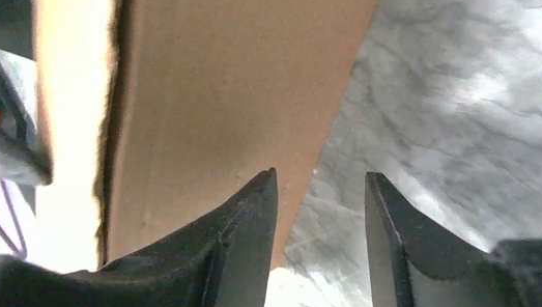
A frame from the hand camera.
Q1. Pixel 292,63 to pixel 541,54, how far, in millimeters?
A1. approx. 73mm

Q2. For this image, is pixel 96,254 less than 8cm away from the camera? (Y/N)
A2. N

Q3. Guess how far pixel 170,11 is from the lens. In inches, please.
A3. approx. 3.9in

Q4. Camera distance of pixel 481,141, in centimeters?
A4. approx. 13.4cm

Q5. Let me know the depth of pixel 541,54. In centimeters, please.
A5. approx. 11.5cm

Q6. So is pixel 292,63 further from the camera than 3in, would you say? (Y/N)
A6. Y

